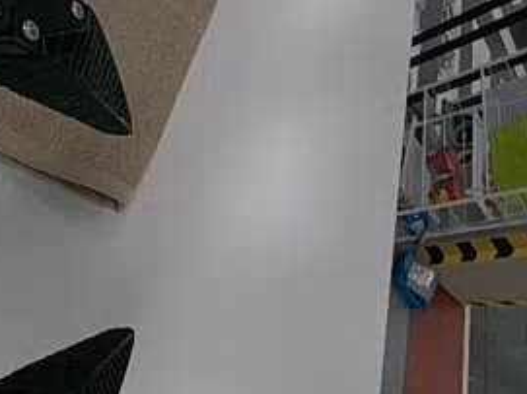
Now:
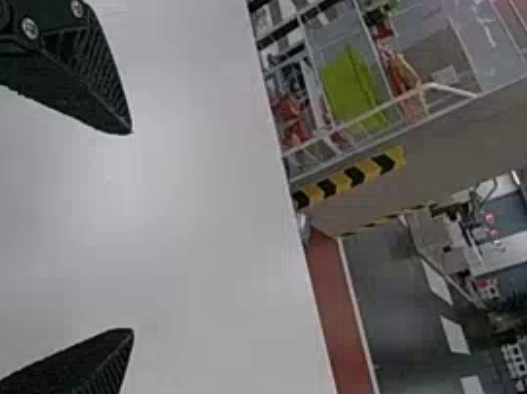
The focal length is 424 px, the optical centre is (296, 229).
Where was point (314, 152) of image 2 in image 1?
[460, 213]
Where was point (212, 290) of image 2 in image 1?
[251, 375]
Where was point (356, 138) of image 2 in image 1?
[512, 210]
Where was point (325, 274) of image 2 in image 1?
[441, 340]
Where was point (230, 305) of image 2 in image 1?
out of view
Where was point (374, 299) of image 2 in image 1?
[491, 384]
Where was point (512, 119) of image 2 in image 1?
out of view
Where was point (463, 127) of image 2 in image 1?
out of view
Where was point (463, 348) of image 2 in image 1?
out of view
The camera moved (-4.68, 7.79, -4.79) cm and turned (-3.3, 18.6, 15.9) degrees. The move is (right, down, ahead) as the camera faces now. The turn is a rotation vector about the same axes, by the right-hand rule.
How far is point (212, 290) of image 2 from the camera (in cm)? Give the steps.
Same point in image 1: (251, 375)
Lens distortion: small
With the camera's turn undone = (251, 375) rotated by (3.3, -18.6, -15.9) degrees = (149, 385)
Shift in y = 385 - 290 = 95 px
Pixels from centre = 385 - 229 = 156 px
Depth = (focal length * move down - pixels from centre * move ahead) / shift = (424 * 7.79 - 156 * (-4.79)) / 95 = (3302.96 - (-747.24)) / 95 = 4050.2 / 95 = 42.6 cm
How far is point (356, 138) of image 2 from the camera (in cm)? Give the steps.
Same point in image 1: (512, 210)
Lens distortion: small
With the camera's turn undone = (512, 210) rotated by (3.3, -18.6, -15.9) degrees = (346, 153)
Shift in y = 153 - 138 = 15 px
Pixels from centre = 153 - 229 = -76 px
Depth = (focal length * move down - pixels from centre * move ahead) / shift = (424 * 7.79 - (-76) * (-4.79)) / 15 = (3302.96 - 364.04) / 15 = 2938.92 / 15 = 195.9 cm
